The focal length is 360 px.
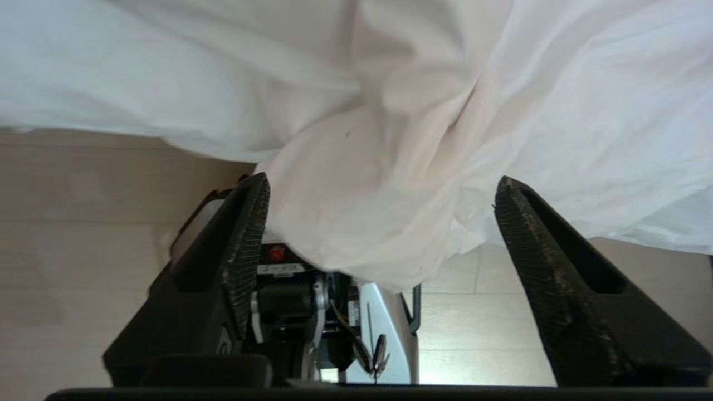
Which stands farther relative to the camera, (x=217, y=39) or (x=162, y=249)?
(x=162, y=249)

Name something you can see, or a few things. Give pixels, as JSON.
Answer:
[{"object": "duvet", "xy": [390, 112]}]

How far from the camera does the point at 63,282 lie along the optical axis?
1.104 m

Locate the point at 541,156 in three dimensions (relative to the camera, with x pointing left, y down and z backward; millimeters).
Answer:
(-162, -40, -315)

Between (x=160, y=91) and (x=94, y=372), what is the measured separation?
4.596 feet

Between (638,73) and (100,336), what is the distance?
1.514 metres

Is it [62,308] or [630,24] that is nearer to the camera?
[630,24]

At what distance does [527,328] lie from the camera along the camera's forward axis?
119.7cm

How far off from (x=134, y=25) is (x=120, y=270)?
1037mm

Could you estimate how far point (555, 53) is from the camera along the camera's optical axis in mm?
282

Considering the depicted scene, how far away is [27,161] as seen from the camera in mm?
938

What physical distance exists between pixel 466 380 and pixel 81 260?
52.32 inches

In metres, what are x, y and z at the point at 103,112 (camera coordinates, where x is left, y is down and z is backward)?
(0.231, -0.081, -0.320)

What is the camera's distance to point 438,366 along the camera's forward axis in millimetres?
1265

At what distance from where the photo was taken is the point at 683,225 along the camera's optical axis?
0.401 m

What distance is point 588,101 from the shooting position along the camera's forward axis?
294mm

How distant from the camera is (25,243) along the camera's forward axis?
104.7 cm
